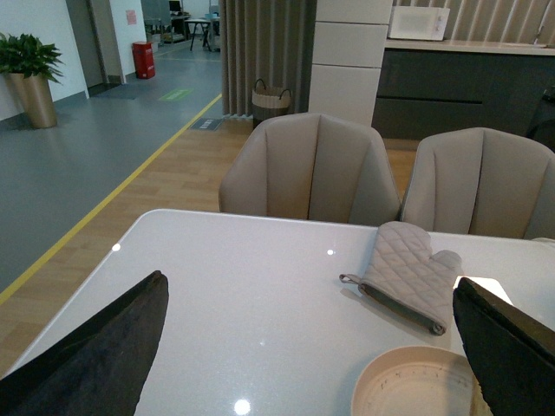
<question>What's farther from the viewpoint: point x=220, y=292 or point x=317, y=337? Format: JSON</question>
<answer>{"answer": "point x=220, y=292"}</answer>
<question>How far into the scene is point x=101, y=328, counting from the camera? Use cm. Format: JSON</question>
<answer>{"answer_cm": 7.3}</answer>
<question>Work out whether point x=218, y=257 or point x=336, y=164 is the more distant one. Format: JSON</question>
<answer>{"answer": "point x=336, y=164"}</answer>
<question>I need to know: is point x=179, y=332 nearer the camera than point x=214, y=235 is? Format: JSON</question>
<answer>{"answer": true}</answer>
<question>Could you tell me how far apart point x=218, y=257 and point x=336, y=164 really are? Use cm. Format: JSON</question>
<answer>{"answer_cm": 38.6}</answer>
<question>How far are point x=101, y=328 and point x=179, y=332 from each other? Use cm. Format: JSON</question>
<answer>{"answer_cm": 47.6}</answer>
